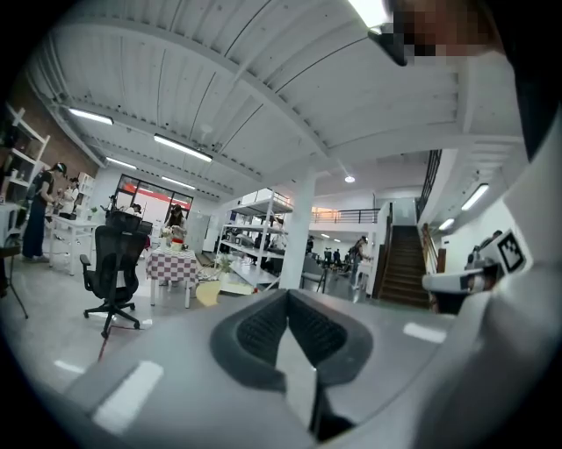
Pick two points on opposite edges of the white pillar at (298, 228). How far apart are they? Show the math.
Physical span ≈ 35.5 cm
Opposite edges: (286, 226), (308, 230)
Apparent span = sqrt((308 - 286)^2 + (230 - 226)^2) = 22 px
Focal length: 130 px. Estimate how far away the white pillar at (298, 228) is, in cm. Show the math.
Depth = focal length * physical span / apparent span = 130 * 35.5 / 22 = 209.8 cm
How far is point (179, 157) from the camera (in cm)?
278.3
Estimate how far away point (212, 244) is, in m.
5.05
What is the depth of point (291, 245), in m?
2.05
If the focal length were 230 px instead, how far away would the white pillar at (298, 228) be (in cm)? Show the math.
Depth = focal length * physical span / apparent span = 230 * 35.5 / 22 = 371.1 cm
